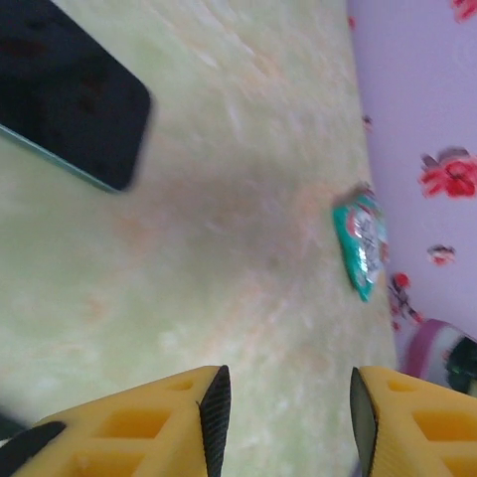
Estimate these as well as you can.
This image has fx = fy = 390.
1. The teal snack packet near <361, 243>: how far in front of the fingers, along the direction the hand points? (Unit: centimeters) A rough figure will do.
About 38 centimeters.
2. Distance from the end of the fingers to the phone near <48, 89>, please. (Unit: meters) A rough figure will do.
About 0.17 meters.
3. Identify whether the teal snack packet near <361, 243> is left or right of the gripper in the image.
Right.
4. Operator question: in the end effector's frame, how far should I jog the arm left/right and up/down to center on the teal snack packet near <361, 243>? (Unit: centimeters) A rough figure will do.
9 centimeters to the right, 19 centimeters down.
